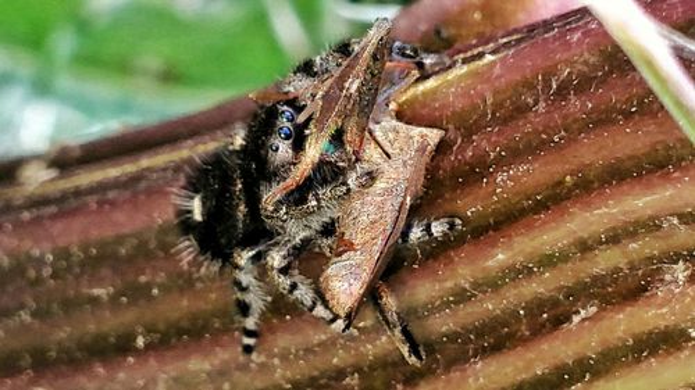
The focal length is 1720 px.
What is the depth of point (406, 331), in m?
0.073
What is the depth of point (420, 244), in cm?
7.3
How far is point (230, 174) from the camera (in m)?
0.076
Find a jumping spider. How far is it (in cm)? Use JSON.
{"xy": [295, 213], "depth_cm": 7.4}
